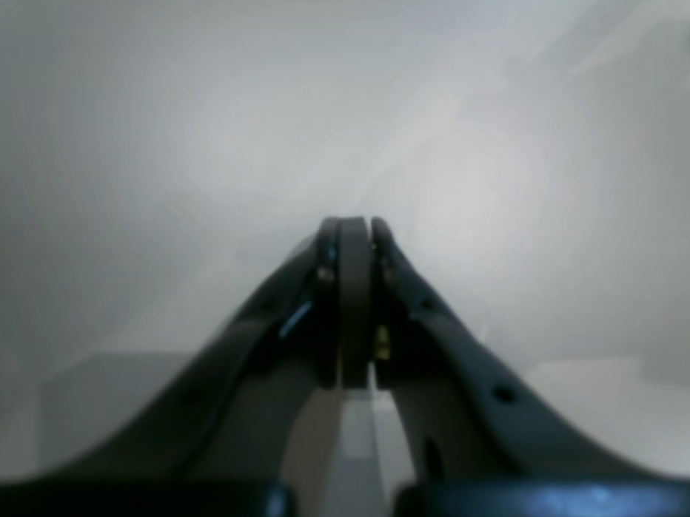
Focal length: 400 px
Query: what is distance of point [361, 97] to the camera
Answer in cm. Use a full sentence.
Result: In camera coordinates, point [361, 97] has a depth of 12.9 cm.
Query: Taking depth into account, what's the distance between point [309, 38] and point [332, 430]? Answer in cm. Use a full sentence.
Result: The vector from point [309, 38] to point [332, 430] has a length of 12.6 cm.
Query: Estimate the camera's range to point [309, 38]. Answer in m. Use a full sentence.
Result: Looking through the camera, point [309, 38] is about 0.131 m away.
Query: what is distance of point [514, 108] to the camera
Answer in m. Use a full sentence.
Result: From where the picture was taken, point [514, 108] is about 0.128 m away.
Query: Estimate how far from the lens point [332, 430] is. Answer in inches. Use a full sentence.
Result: The range from the camera to point [332, 430] is 4.9 in.
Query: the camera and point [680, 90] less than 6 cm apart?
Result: no
